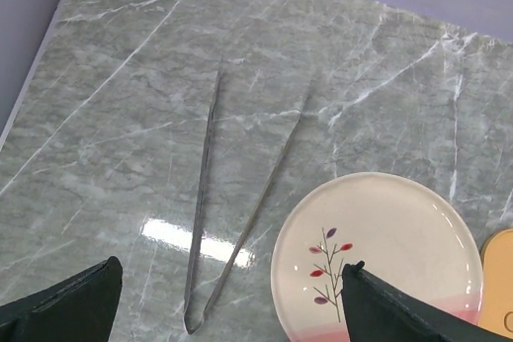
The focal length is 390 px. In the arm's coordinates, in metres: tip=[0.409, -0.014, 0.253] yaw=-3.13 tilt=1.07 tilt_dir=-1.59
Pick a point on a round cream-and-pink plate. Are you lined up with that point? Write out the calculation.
Round cream-and-pink plate: at (382, 219)
Where the gripper would land if it went straight down: (226, 286)
Offset right in the picture ≈ 0.155 m
Offset up in the picture ≈ 0.068 m
Picture right, in the arm's axes = (cos(yaw), sin(yaw)) = (cos(-3.13), sin(-3.13)) = (-1.000, -0.012)
Picture up, in the arm's axes = (-sin(yaw), cos(yaw)) = (0.012, -1.000)
Move = offset right * picture right + offset up * picture up = 0.155 * (-1.000, -0.012) + 0.068 * (0.012, -1.000) = (-0.154, -0.070) m
Target = tip + move = (0.409, -0.014) + (-0.154, -0.070) = (0.255, -0.084) m
Length of the move = sqrt((-0.154)^2 + (-0.070)^2) = 0.169 m
Lined up (within 0.02 m)? 0.169 >= 0.02, so no
